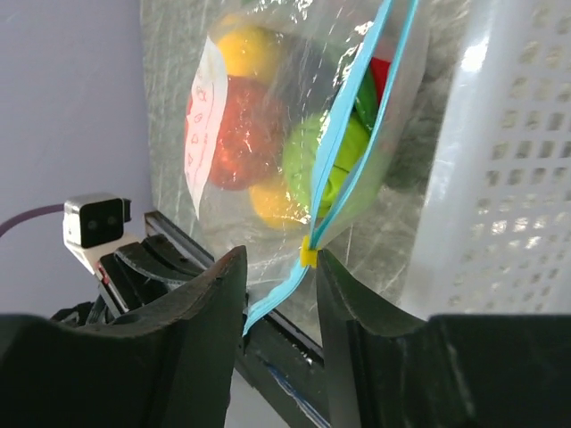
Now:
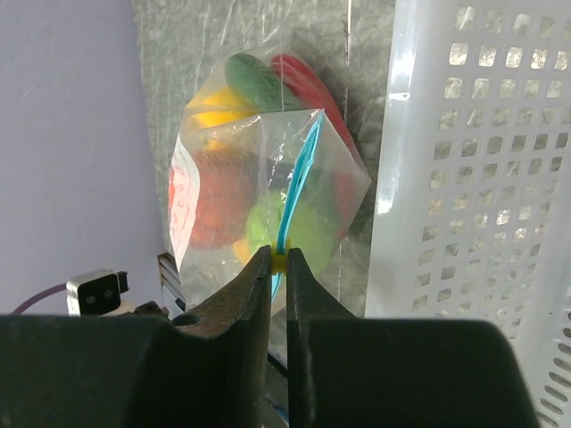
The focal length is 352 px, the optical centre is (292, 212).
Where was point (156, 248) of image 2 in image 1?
[143, 204]
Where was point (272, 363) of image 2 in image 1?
[266, 319]
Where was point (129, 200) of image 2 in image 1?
[119, 150]
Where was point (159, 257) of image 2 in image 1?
[146, 215]
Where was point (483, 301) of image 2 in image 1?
[546, 199]
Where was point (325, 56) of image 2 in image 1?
out of view
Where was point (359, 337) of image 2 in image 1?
on the gripper
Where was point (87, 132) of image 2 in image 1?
[78, 70]
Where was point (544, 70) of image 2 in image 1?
out of view
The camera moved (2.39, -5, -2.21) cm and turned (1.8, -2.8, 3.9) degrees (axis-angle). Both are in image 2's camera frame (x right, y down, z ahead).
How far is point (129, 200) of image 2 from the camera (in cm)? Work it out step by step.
Same point in image 1: (119, 150)
Lens distortion: small
Without the rotation = (119, 150) rotated by (-1.8, 2.8, -3.9) degrees = (137, 174)
Disparity in y = 174 - 200 = -26 px
Pixels from centre = 174 - 212 = -38 px
Depth = (focal length · move down - pixels from centre · move ahead) / disparity = (352 · (-5) - (-38) · (-2.21)) / (-26) = (-1760 - 83.98) / (-26) = -1843.98 / (-26) = 70.9 cm
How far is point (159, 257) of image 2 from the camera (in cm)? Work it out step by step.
Same point in image 1: (146, 215)
Lens distortion: small
Without the rotation = (146, 215) rotated by (-1.8, 2.8, -3.9) degrees = (167, 235)
Disparity in y = 235 - 257 = -22 px
Pixels from centre = 235 - 212 = 23 px
Depth = (focal length · move down - pixels from centre · move ahead) / disparity = (352 · (-5) - 23 · (-2.21)) / (-22) = (-1760 - (-50.83)) / (-22) = -1709.17 / (-22) = 77.7 cm
